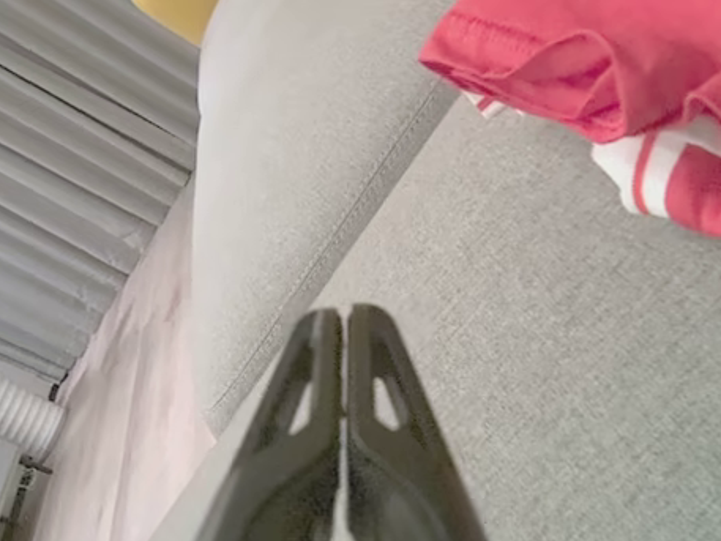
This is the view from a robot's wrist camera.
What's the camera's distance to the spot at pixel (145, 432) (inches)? Close to 84.8 inches.
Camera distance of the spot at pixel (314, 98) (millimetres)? The spot at pixel (314, 98) sits about 703 millimetres away.
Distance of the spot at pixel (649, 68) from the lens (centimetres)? I'd estimate 15.9 centimetres.
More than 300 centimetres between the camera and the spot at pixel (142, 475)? No.
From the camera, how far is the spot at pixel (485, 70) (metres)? The camera is 0.210 metres from the spot at pixel (485, 70).
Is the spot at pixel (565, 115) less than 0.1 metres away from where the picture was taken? No.
